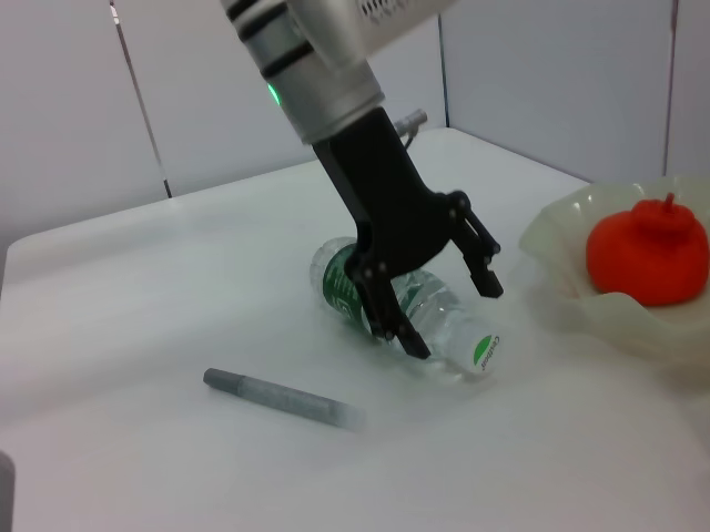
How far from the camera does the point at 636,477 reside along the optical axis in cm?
36.5

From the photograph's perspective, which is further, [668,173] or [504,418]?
[668,173]

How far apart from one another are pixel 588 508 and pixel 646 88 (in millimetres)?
410

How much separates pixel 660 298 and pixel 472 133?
0.481m

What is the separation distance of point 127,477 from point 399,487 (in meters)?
0.171

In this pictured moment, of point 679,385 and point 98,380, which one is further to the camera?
point 98,380

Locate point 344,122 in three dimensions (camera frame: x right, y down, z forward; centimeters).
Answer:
(-0.9, -7.7, 35.4)

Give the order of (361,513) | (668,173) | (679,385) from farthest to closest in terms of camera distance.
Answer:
(668,173)
(679,385)
(361,513)

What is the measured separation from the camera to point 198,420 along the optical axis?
457mm

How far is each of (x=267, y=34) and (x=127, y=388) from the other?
292mm

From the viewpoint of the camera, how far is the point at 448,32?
0.895 m

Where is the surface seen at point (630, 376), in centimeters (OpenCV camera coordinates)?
(17.3, 7.0, 43.8)

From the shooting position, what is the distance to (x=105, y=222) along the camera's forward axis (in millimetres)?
816

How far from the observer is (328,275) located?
1.719 ft

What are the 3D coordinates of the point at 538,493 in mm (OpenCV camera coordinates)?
(95, 122, 364)

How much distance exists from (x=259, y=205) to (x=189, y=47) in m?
0.207

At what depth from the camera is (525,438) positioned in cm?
40.2

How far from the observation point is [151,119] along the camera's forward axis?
0.830 metres

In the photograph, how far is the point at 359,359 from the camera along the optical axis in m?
0.494

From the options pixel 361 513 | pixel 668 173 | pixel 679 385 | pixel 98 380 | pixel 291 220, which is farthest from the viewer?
pixel 291 220

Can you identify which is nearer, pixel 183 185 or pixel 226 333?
pixel 226 333

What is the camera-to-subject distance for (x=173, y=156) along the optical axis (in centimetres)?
86.1

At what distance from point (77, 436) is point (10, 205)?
1.456 feet
